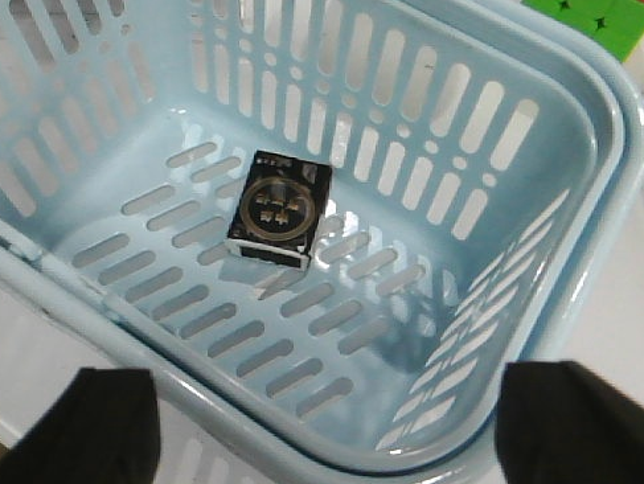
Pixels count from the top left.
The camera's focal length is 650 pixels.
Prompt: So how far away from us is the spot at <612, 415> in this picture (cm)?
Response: Roughly 8.9 centimeters.

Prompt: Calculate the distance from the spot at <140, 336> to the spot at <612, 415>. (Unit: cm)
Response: Roughly 16.8 centimeters.

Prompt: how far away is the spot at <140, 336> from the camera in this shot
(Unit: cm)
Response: Roughly 22.3 centimeters.

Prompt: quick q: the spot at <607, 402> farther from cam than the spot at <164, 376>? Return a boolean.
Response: False

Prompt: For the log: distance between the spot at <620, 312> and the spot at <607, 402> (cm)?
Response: Roughly 38.6 centimeters.

